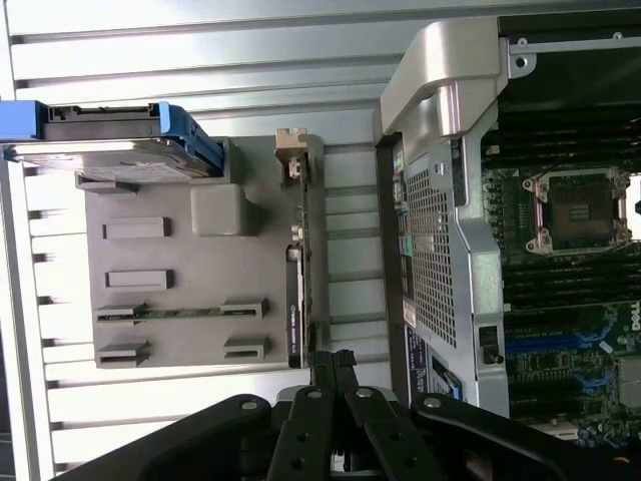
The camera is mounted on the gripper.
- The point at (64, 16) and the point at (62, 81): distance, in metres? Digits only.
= 0.059
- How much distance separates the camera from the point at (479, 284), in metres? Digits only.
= 0.202
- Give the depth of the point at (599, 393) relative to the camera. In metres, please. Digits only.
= 0.359
